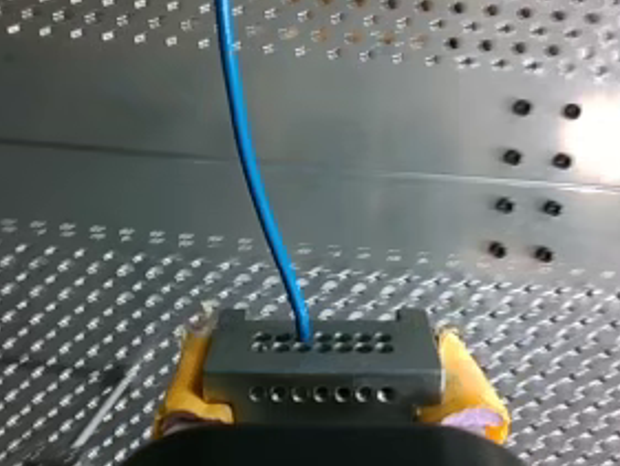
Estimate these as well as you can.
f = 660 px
Point (464,224) is how far from the camera? Answer in cm. Reply in plain English.
That's 43.4 centimeters.
depth from camera for point (133,40)
Answer in cm. Reply in plain English.
41.9 centimeters or so.
Compute the depth of point (98,32) in camera coordinates. Answer in cm. Reply in plain English.
41.9 centimeters, roughly.
distance camera point (532,206)
Answer in cm. Reply in plain English.
Close to 42.8 centimeters.
Is point (91,429) out past 28 centimeters from the camera? Reply YES or NO.
YES
What's the distance from my viewpoint to point (118,274)? Answer in cm. Reply in plain English.
Its depth is about 45.3 centimeters.
